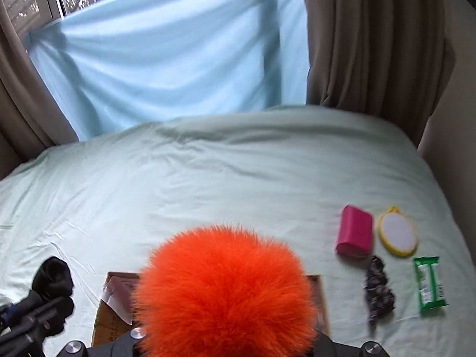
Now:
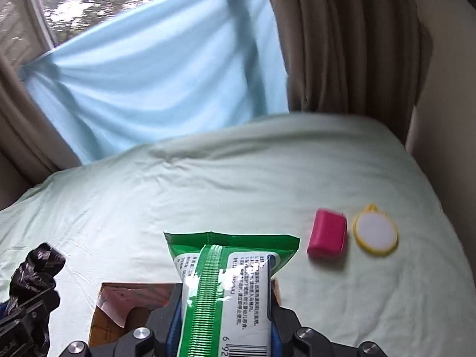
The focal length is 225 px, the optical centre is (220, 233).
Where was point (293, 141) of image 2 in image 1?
[314, 134]
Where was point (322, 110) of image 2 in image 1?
[341, 106]
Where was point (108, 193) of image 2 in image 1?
[110, 171]
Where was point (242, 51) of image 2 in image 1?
[265, 39]
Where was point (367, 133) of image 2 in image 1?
[385, 135]
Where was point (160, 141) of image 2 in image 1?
[170, 120]
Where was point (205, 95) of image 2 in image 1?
[219, 78]
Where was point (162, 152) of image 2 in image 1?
[173, 131]
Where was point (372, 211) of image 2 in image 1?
[394, 212]
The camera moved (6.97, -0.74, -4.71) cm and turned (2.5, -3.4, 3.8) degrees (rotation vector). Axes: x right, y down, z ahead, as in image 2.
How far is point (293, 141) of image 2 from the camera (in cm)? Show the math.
In image 1: (314, 134)
Lens distortion: too large to triangulate
Estimated depth ≈ 61.2 cm
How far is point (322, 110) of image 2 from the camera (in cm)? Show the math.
In image 1: (341, 106)
Lens distortion: too large to triangulate
Estimated depth ≈ 65.8 cm
